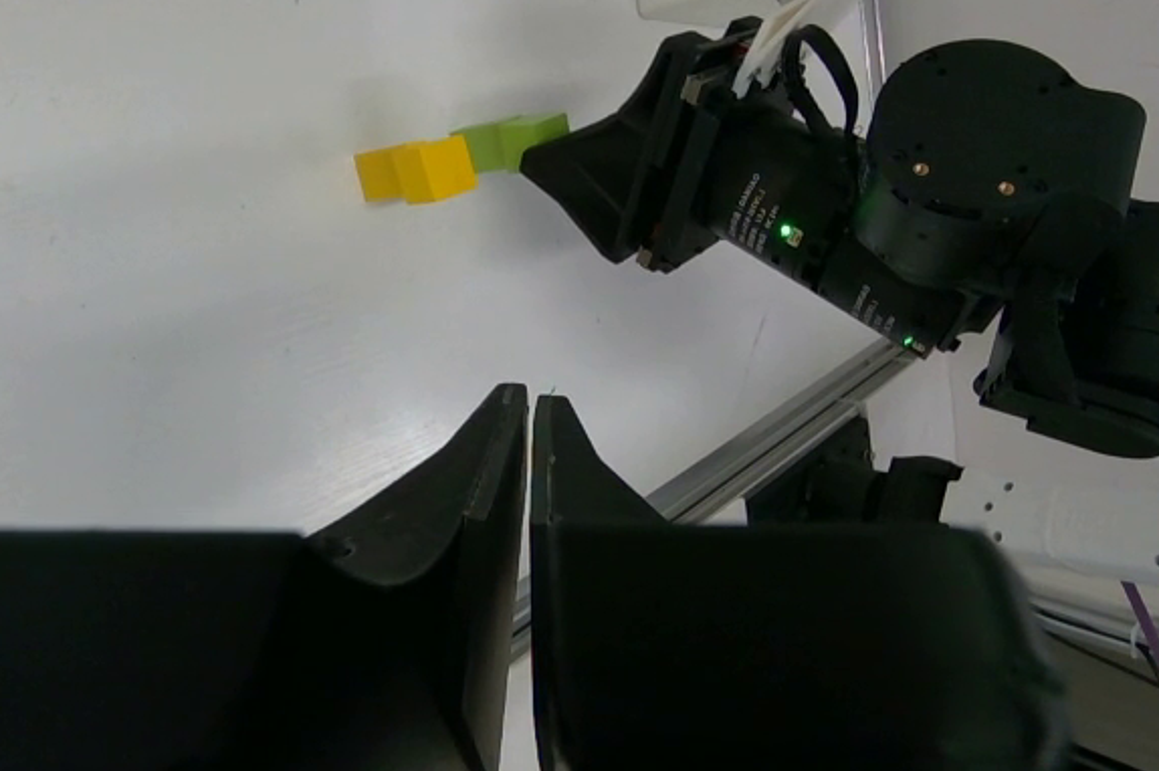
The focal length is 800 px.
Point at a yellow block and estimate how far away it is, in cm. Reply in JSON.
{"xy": [435, 170], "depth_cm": 35.1}
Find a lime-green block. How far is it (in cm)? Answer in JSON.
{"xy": [530, 130], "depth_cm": 38.7}
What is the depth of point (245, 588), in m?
0.036
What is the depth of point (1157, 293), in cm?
25.3
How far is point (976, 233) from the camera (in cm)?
22.7
